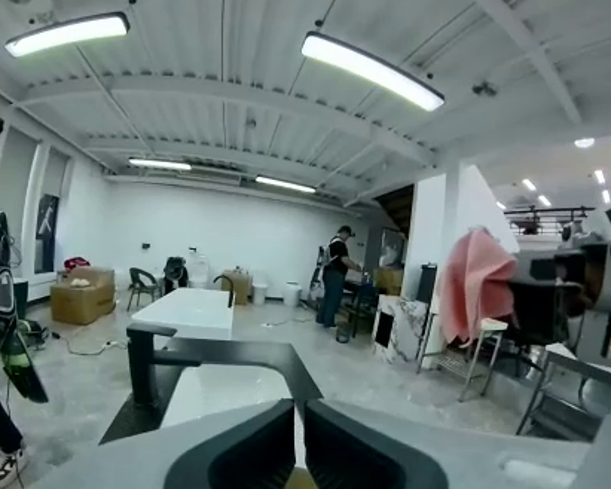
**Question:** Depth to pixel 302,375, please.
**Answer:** roughly 24.0 inches

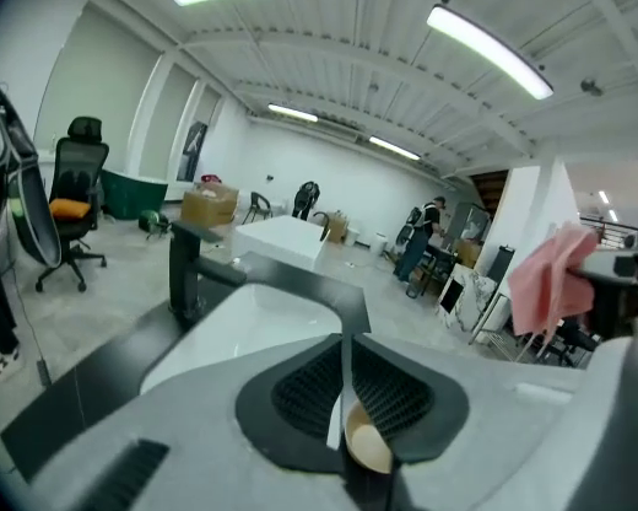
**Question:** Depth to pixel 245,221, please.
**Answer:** roughly 146.0 inches

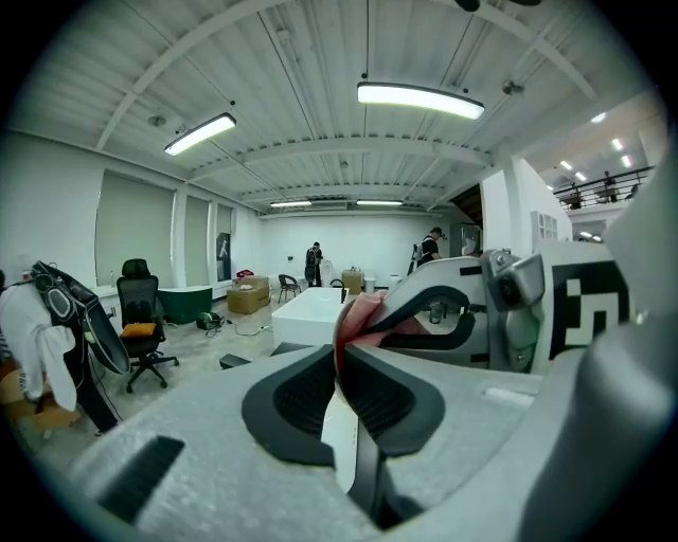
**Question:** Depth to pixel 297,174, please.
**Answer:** roughly 121.1 inches

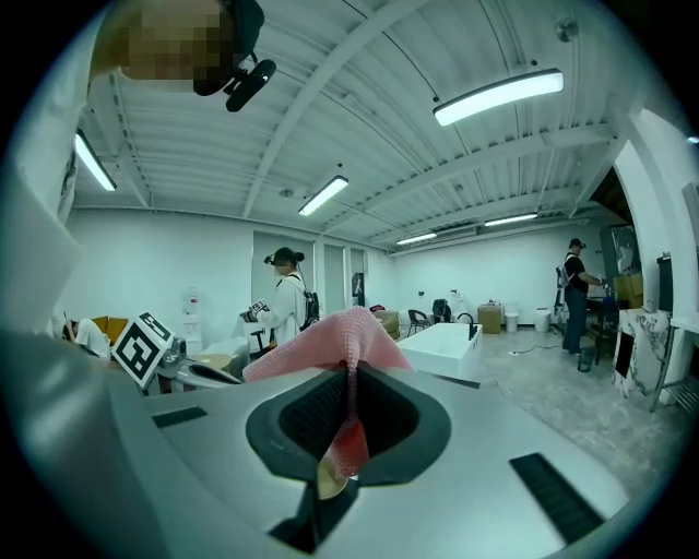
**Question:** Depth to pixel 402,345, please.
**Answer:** roughly 66.7 inches

